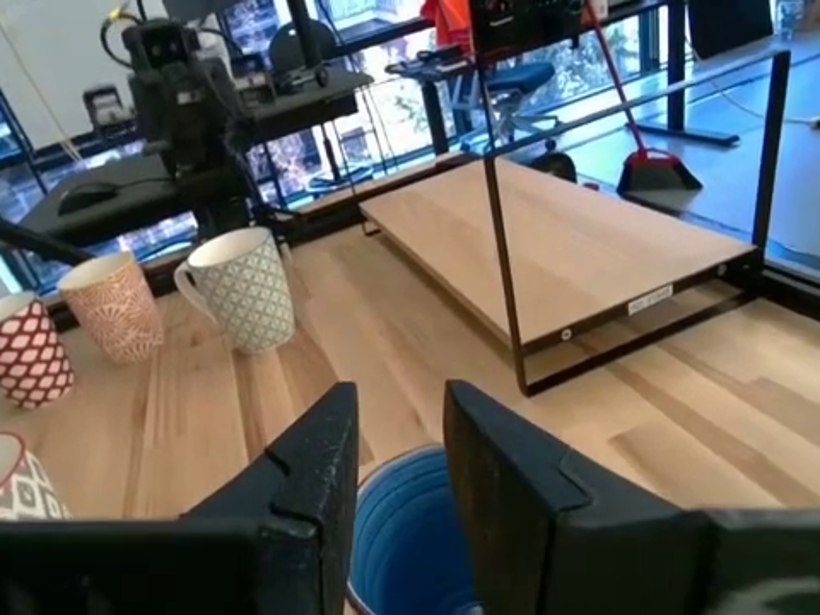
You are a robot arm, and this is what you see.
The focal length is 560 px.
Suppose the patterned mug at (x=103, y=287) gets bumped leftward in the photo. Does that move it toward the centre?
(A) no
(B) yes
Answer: A
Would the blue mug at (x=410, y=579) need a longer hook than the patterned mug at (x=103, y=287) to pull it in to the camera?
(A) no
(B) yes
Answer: A
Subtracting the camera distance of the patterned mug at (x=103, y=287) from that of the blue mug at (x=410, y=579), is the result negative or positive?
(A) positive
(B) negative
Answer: B
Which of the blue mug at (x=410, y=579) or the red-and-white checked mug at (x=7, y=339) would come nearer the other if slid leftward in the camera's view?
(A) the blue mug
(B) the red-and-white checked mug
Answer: A
